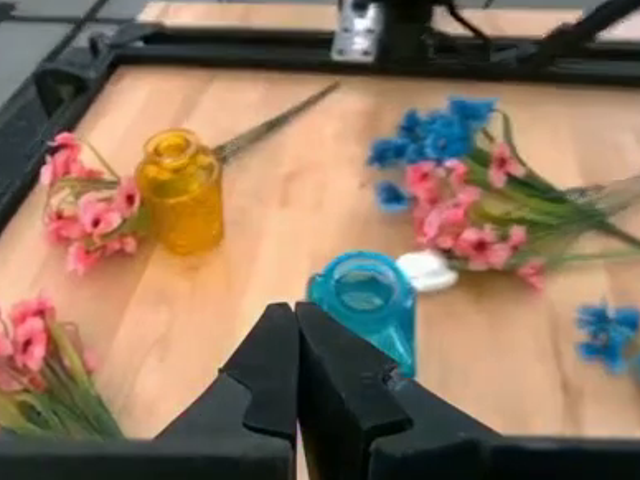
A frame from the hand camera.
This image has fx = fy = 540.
Tell me how far the end effector's fingertips are from the teal vase.
Answer:
Around 19.1 centimetres to the teal vase.
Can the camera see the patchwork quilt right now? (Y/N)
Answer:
N.
